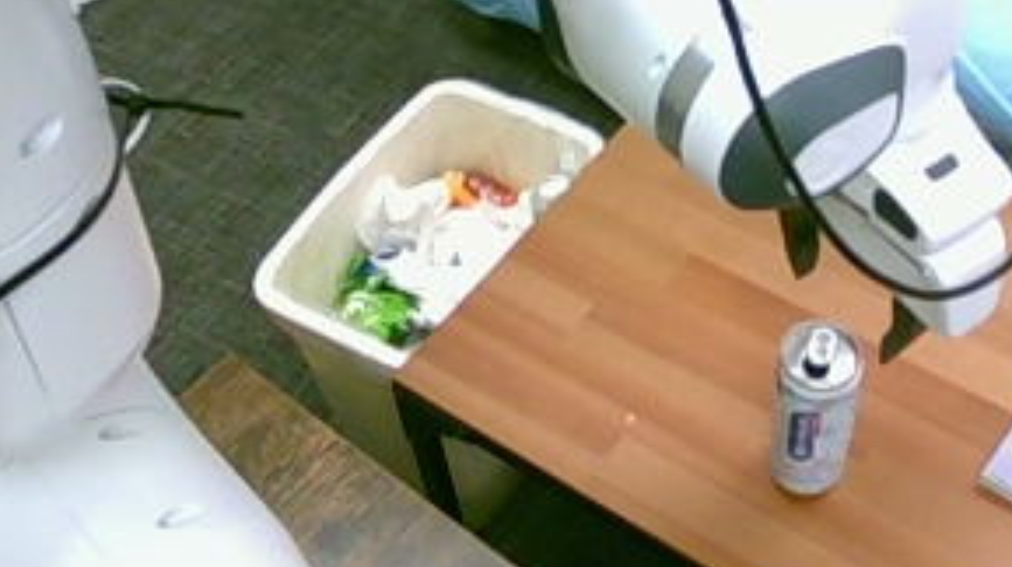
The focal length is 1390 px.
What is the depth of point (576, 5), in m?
0.682
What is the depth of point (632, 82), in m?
0.675
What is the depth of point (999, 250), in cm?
75.6
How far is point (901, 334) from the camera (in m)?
0.851
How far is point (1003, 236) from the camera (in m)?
0.754
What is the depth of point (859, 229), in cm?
81.4
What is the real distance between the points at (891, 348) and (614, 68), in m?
0.303
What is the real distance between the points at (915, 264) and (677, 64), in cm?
21.1
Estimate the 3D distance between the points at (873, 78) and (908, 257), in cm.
16.9
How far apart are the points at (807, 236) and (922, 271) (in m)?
0.142
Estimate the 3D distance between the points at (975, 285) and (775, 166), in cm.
18.1
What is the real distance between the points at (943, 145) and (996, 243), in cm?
6.2
